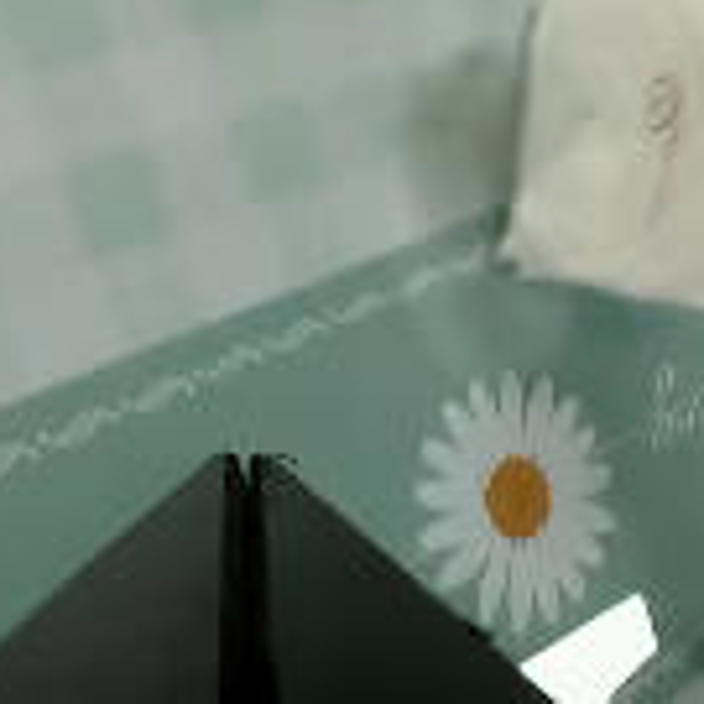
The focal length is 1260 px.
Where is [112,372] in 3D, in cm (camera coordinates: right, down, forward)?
(-9.0, 0.8, 46.5)

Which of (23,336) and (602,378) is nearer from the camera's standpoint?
(23,336)

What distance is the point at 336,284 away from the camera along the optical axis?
529mm

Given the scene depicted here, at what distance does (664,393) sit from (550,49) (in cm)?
18.2

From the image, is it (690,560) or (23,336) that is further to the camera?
(690,560)

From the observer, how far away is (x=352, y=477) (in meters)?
0.524

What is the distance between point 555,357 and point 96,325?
9.18 inches

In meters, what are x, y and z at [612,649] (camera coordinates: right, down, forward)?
(0.122, 0.140, 0.604)

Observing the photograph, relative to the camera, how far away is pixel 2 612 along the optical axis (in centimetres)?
43.3

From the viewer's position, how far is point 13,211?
0.449 metres

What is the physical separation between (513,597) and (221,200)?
0.729 feet

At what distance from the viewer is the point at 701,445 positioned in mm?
650

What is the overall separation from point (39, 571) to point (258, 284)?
14.4 centimetres

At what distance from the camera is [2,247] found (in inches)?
17.51

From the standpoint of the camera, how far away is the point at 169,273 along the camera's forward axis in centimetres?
48.3

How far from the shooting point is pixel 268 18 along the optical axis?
521 millimetres

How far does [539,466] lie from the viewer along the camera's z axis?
1.918 feet

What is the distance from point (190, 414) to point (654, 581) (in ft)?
0.870

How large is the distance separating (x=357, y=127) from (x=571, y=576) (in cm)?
22.9

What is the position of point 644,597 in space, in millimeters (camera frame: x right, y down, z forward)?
(140, 118, 618)
